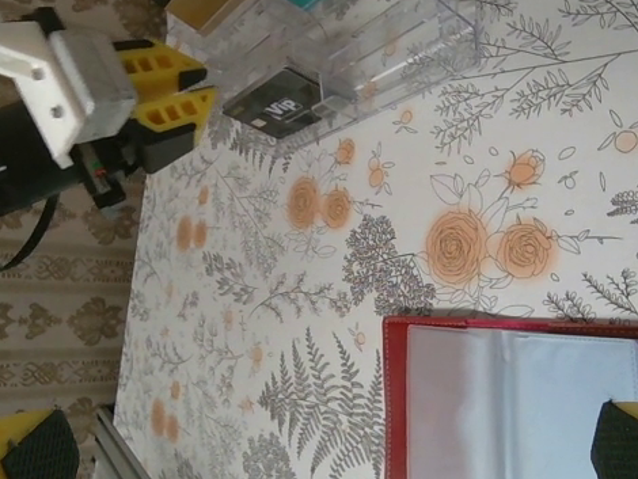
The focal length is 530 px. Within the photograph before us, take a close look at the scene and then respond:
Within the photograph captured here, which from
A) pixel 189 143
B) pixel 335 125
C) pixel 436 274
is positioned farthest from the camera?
pixel 335 125

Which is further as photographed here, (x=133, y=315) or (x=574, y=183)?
(x=133, y=315)

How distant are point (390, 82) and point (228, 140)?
21.7cm

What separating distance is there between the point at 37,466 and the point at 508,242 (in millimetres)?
225

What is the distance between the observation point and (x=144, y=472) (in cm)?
60.1

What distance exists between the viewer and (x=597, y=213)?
0.23 meters

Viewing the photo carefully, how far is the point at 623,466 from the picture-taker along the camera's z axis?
0.281 ft

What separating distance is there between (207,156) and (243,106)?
0.17 metres

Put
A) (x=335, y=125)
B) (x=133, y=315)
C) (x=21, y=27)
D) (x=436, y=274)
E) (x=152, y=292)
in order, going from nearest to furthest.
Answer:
(x=21, y=27) → (x=436, y=274) → (x=335, y=125) → (x=152, y=292) → (x=133, y=315)

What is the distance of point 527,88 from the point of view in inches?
10.10

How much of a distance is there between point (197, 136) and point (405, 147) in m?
0.13

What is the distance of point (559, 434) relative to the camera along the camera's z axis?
0.22 meters

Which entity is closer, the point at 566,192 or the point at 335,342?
the point at 566,192

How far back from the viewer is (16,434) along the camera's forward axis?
0.264ft

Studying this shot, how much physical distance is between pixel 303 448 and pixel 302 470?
1.5cm

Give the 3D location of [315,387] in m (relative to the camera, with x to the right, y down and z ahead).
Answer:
(-0.002, 0.102, 0.370)

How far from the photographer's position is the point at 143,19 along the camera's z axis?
71.8cm

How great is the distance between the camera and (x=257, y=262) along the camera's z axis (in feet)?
1.46

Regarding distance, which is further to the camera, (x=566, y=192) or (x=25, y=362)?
(x=25, y=362)

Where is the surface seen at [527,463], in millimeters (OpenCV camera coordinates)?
(92, 99, 234)

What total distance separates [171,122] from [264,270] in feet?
0.51

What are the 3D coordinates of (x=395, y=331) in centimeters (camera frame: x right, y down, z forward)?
(4.4, 5.3, 30.4)

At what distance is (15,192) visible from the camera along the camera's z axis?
0.974ft
